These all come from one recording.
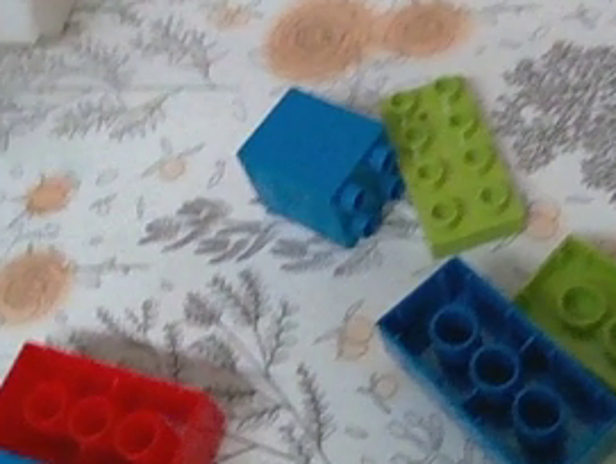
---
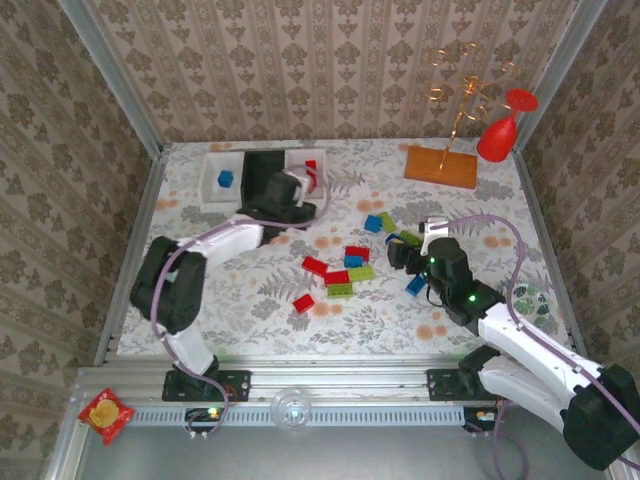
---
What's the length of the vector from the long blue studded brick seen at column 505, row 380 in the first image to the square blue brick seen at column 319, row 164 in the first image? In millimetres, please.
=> 85 millimetres
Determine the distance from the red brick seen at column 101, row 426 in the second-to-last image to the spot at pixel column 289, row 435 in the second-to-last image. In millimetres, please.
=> 55 millimetres
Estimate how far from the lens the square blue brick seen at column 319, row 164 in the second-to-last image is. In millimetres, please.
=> 275 millimetres
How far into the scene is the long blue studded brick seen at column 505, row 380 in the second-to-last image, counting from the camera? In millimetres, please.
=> 247 millimetres
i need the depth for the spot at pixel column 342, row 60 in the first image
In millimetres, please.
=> 339 millimetres
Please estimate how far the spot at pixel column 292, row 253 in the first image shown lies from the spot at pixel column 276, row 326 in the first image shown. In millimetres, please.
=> 26 millimetres
